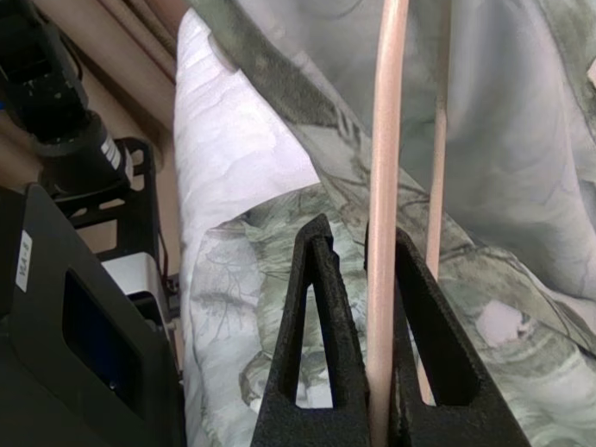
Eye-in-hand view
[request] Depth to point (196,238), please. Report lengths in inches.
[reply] 24.5
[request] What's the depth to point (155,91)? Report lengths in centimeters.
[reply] 170.7
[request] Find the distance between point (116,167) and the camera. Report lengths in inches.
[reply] 27.2
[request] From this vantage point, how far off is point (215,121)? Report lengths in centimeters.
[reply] 73.1
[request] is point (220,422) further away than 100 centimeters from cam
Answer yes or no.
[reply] no
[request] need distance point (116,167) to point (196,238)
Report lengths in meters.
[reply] 0.155
